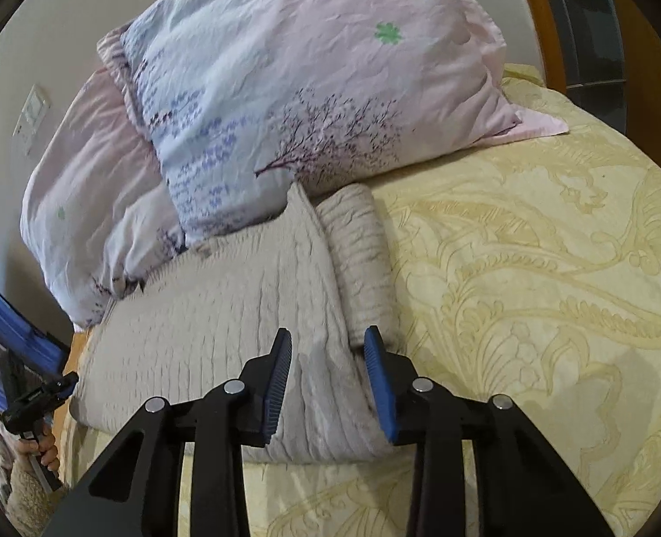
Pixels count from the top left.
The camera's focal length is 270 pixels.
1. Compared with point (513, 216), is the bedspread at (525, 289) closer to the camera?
Yes.
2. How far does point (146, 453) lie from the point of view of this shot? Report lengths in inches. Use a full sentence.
Relative to the camera, point (146, 453) sits at a depth of 1.8 inches.
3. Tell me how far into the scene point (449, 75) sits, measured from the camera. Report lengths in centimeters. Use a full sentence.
Point (449, 75) is at a depth of 17.6 centimeters.
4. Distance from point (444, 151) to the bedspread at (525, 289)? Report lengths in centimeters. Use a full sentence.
The bedspread at (525, 289) and point (444, 151) sit about 15.4 centimeters from each other.
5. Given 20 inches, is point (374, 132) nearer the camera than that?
Yes.
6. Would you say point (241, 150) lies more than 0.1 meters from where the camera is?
Yes.
